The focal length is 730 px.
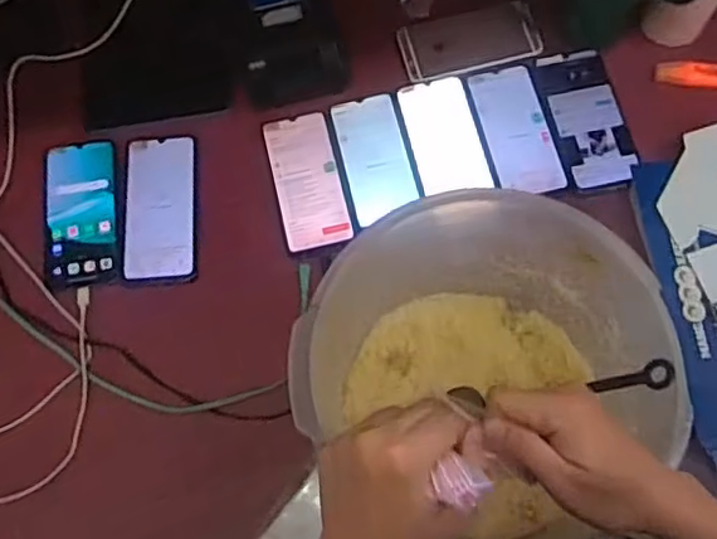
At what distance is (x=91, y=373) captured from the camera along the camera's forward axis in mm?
727

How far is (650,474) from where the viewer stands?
0.391 meters

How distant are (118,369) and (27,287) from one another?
137 mm

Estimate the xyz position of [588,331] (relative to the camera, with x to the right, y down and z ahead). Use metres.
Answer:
(0.190, 0.052, 0.607)

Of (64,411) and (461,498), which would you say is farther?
(64,411)

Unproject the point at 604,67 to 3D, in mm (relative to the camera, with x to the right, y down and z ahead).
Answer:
(276, -227, 822)

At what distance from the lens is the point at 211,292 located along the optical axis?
2.488 feet

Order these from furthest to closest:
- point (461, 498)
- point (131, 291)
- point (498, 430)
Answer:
point (131, 291) > point (498, 430) > point (461, 498)

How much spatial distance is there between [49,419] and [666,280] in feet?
2.016

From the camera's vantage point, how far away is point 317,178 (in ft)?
2.581

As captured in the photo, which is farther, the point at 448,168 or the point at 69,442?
the point at 448,168

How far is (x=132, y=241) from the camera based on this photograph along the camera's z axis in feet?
2.527

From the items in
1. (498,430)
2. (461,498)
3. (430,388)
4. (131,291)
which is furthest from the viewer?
(131,291)

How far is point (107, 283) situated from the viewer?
756mm

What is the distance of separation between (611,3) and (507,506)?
524 mm

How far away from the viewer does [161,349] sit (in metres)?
0.733

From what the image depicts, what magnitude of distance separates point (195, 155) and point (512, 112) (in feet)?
1.151

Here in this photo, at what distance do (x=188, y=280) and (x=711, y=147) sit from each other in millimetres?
559

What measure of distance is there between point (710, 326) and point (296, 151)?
454 mm

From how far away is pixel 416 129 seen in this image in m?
0.805

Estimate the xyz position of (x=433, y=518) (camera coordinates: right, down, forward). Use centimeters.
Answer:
(3.8, 12.4, 36.7)

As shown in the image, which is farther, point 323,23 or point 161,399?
point 323,23

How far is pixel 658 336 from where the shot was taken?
0.504m
